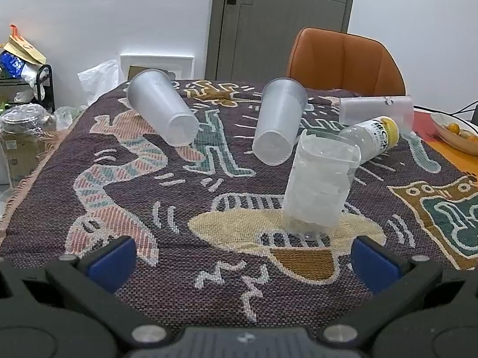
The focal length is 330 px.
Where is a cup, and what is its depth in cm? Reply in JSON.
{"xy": [152, 96], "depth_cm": 48.5}
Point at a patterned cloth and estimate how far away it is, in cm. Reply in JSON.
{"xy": [200, 207], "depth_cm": 36.3}
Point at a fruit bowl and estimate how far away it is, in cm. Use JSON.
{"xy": [451, 137], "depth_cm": 66.2}
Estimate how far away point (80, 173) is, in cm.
38.5
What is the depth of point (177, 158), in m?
0.452
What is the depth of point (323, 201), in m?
0.302
